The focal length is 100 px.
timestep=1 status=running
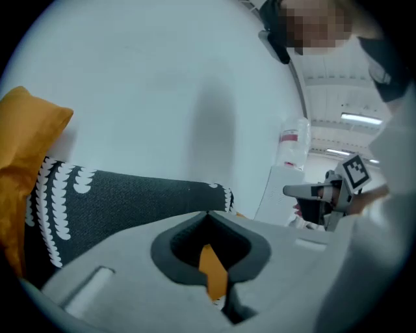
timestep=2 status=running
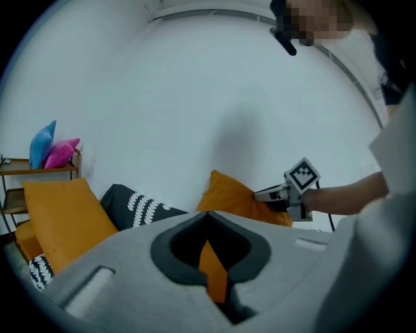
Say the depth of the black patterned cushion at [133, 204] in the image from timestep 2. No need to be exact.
about 436 mm

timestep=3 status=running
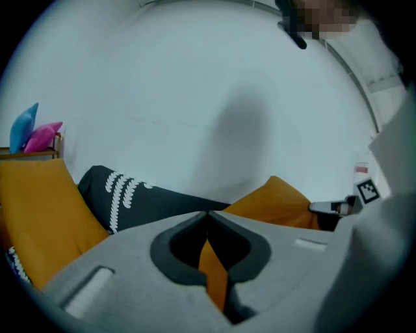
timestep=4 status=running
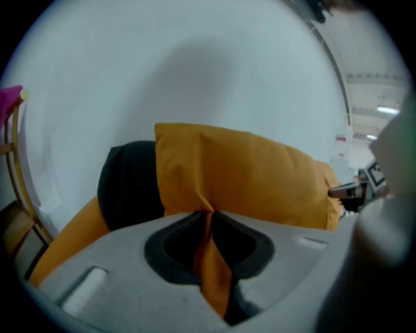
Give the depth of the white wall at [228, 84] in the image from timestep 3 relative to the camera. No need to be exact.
about 358 mm

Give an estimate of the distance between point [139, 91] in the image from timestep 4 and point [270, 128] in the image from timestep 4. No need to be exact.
about 474 mm

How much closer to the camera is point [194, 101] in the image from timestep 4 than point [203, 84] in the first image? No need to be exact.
42 mm

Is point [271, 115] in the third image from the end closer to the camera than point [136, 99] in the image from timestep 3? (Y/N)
N

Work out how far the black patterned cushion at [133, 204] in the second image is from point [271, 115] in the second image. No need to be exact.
about 877 mm

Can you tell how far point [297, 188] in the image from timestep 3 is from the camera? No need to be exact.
about 409 mm

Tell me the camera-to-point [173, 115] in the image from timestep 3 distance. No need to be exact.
about 374 mm

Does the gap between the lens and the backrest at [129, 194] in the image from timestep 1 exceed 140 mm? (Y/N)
Y

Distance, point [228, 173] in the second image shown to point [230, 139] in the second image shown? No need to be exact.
about 166 mm

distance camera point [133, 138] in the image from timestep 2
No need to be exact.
about 501 mm

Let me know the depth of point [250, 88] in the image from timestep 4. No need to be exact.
about 282 mm

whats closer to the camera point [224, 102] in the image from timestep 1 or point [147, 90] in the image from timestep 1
point [147, 90] in the image from timestep 1

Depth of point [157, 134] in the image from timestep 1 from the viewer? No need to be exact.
about 252 mm

